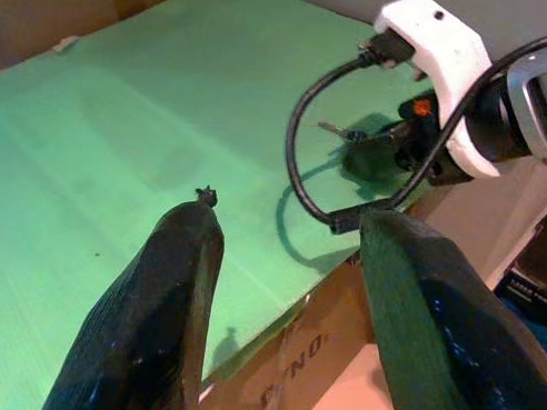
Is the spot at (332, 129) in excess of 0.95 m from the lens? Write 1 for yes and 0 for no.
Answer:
0
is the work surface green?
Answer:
yes, it's green
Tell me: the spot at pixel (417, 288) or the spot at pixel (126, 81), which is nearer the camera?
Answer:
The spot at pixel (417, 288)
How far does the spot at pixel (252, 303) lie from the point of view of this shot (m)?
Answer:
0.30 m
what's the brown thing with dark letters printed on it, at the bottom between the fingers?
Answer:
a cardboard box
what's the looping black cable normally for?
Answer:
carrying power or data
